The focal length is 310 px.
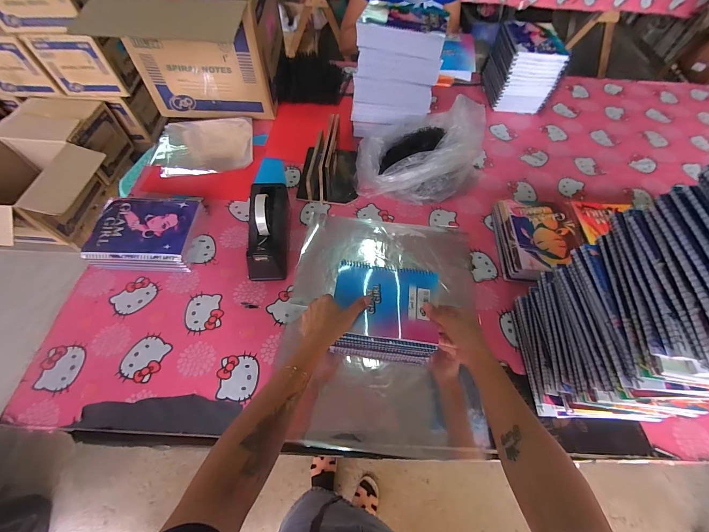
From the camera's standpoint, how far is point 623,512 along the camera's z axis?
1257 mm

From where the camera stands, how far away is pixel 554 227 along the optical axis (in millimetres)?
712

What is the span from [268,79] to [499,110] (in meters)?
0.753

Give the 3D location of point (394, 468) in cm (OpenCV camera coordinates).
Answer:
(16.5, 82.7, 125.0)

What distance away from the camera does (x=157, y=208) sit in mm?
680

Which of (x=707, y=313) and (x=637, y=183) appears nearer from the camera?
(x=707, y=313)

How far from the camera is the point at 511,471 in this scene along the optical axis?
392 mm

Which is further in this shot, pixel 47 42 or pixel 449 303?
pixel 47 42

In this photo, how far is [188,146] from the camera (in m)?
1.048

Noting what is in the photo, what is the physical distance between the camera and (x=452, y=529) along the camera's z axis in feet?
3.891

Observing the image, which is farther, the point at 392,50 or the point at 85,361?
the point at 392,50

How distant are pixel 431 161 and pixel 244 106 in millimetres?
612

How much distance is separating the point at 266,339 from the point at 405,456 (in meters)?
0.319

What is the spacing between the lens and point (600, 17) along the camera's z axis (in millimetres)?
1915

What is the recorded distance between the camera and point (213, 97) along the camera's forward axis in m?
0.905

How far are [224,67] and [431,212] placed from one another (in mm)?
681

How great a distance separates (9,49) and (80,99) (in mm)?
341

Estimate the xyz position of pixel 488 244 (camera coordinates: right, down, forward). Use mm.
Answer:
(324, -51, 739)

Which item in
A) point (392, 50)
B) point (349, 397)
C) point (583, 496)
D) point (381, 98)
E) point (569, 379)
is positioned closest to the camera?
point (583, 496)

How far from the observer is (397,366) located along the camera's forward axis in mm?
591

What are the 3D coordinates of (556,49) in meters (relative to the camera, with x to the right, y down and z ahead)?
(0.607, -0.648, 0.917)

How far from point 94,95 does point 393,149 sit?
214.4cm

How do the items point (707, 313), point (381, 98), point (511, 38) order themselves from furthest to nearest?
point (511, 38) → point (381, 98) → point (707, 313)
